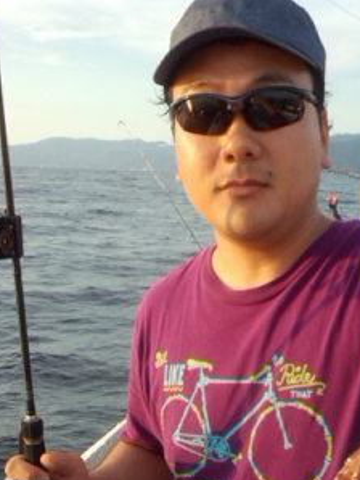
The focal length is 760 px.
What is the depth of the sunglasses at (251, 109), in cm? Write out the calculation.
Edges: (171, 119), (319, 104)
Actual span ≈ 15.2 cm
Span in pixels = √((319 - 171)² + (119 - 104)²) = 149 px
Depth = focal length · actual span / span in pixels = 760 · 15.2 / 149 = 77.5 cm
